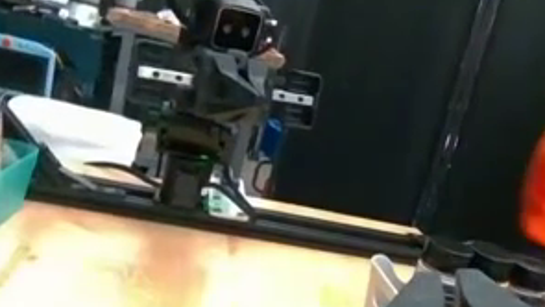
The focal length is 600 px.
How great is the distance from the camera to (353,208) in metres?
1.611

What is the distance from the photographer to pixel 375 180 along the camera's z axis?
1573 mm

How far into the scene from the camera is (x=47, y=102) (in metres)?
2.597

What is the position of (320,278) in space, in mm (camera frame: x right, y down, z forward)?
(57, 144, 688)

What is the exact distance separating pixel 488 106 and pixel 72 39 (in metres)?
2.059

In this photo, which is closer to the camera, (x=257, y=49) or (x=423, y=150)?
(x=257, y=49)

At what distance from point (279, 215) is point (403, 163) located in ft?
2.535

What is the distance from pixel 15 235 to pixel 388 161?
107.4 centimetres

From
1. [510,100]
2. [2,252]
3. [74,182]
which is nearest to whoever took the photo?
[2,252]

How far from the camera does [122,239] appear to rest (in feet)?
2.228

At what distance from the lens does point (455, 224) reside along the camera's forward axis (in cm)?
148.5

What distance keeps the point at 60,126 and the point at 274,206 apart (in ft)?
5.348

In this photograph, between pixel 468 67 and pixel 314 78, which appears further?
pixel 468 67

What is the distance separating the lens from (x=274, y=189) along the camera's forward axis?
176.1 centimetres

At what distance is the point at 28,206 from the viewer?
2.356ft

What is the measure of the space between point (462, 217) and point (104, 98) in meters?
1.981

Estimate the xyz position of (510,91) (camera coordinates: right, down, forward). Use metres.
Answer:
(0.582, -0.154, 1.402)

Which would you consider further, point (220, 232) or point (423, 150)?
point (423, 150)

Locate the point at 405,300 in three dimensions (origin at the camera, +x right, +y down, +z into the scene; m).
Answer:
(0.020, 0.022, 0.088)

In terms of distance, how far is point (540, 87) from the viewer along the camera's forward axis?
138.7 cm

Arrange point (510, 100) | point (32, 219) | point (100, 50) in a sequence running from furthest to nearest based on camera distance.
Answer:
1. point (100, 50)
2. point (510, 100)
3. point (32, 219)

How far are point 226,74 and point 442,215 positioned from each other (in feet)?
3.526

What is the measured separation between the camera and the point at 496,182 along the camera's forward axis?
4.747ft
